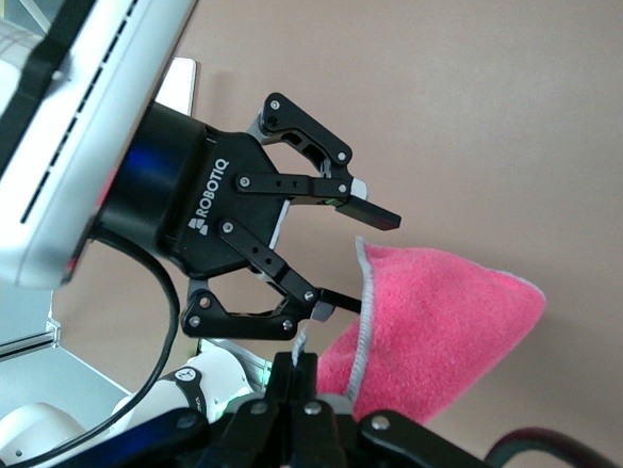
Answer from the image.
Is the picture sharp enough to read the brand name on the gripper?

Yes, it's legible

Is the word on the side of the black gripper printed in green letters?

No, the word on the gripper is printed in white letters.

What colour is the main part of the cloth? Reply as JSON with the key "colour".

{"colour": "pink"}

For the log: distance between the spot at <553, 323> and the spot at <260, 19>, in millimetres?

725mm.

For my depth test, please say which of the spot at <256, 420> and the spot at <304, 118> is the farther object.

The spot at <304, 118>.

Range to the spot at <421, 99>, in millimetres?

637mm.

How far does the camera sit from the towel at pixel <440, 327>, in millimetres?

195mm.

